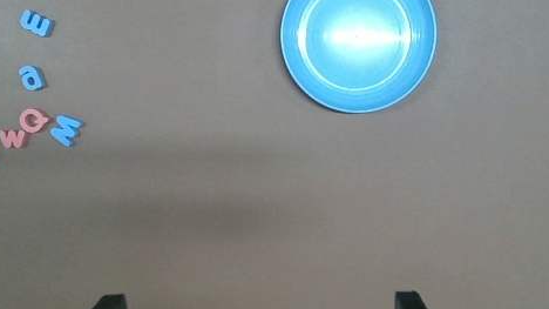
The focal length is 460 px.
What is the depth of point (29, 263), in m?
0.64
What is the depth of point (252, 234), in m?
0.63
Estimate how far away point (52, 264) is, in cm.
64.0
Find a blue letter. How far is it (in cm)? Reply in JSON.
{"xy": [67, 132], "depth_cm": 61.2}
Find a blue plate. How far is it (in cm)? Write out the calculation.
Location: (358, 20)
Endpoints: (280, 34), (435, 34)
Size in the image = 435 - 280 = 155 px
Real size ≈ 19.7 cm
Depth = focal length * real size / size in the image = 460 * 19.7 / 155 = 58.5 cm
